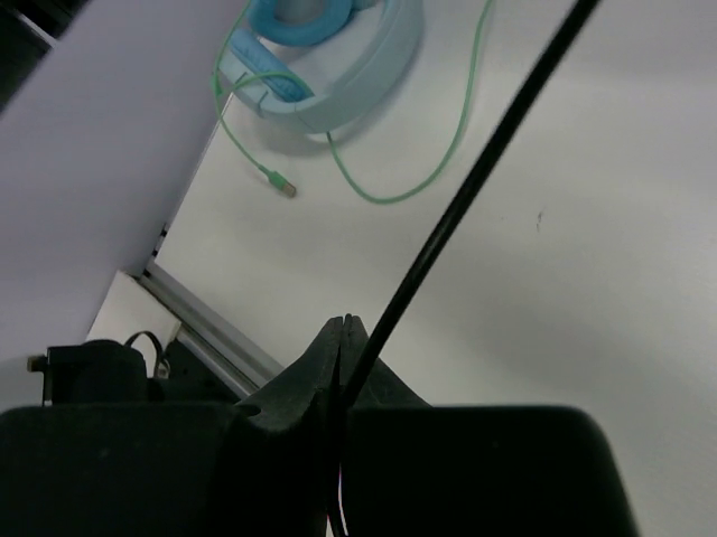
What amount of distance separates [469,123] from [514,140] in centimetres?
4.1

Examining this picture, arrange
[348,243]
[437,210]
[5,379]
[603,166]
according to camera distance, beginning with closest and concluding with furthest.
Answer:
[603,166]
[437,210]
[348,243]
[5,379]

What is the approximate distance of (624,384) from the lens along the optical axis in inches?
9.26

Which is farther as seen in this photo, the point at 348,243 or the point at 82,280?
the point at 82,280

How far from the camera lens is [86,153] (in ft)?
1.717

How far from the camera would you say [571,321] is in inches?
10.18

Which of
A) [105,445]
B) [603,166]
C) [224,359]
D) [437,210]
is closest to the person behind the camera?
[105,445]

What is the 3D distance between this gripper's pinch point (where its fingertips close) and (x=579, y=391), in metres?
0.168

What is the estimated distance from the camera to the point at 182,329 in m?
0.484

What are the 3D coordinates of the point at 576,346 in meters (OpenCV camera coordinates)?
(0.124, 0.043, 0.254)

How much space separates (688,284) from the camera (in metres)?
0.230

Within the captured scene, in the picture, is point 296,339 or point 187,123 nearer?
point 296,339

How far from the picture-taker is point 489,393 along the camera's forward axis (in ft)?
0.906

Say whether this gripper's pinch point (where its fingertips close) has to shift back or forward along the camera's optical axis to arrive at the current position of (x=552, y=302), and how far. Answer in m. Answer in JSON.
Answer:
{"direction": "forward", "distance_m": 0.119}

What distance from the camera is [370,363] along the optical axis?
102mm

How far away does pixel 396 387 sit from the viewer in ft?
0.286

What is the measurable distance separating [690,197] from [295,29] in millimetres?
394

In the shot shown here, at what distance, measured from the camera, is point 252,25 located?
45.0 cm

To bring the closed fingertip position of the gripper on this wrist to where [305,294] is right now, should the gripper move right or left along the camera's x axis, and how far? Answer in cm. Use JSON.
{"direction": "left", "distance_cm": 4.4}

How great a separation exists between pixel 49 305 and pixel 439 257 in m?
0.507

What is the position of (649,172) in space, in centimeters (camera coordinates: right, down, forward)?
(16.8, -5.8, 25.5)

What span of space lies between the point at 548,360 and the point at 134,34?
56.4cm

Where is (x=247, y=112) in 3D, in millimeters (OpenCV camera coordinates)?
(-135, -190, 524)

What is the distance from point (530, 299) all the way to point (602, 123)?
12.1cm

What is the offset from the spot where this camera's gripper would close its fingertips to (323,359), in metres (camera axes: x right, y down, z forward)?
(-0.004, 0.002, -0.044)

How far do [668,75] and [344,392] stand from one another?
29.5cm
